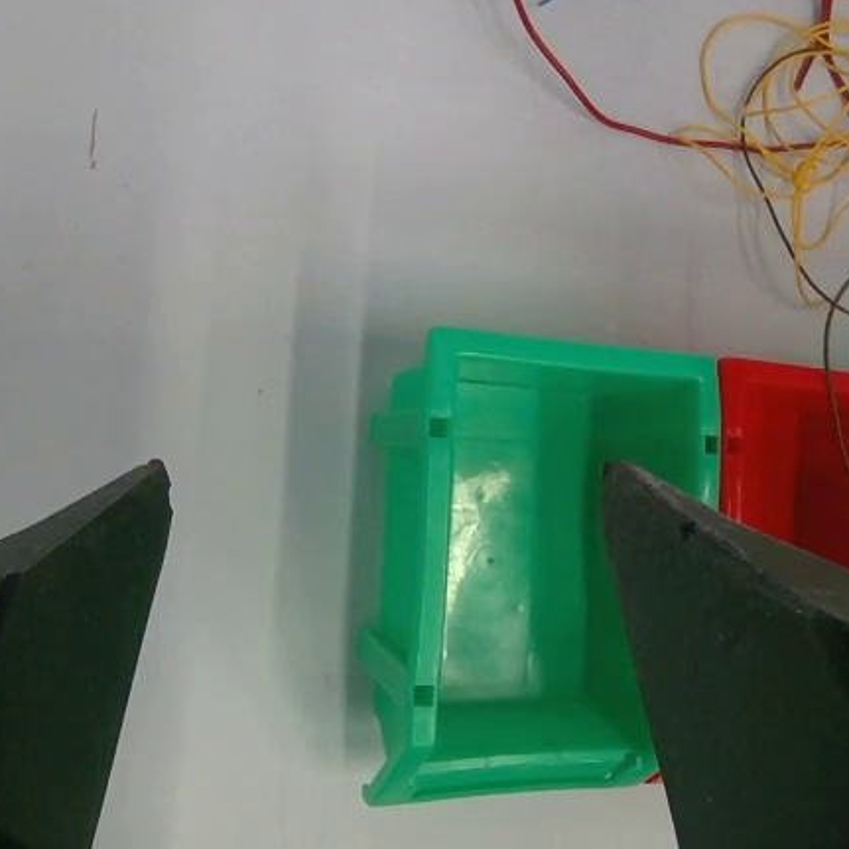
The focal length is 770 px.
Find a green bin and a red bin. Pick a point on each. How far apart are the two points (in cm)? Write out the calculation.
Green bin: pixel (495, 653), depth: about 34.3 cm
Red bin: pixel (788, 485), depth: about 39.3 cm
Gap in the image plane: about 17.2 cm
Depth gap = 39.3 - 34.3 = 5.0 cm
Distance = sqrt(gap in the image plane^2 + depth gap^2) = sqrt(17.2^2 + 5.0^2) = 17.9 cm
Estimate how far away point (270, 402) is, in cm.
32.5
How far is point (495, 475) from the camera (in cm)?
35.0
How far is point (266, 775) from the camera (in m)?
0.313
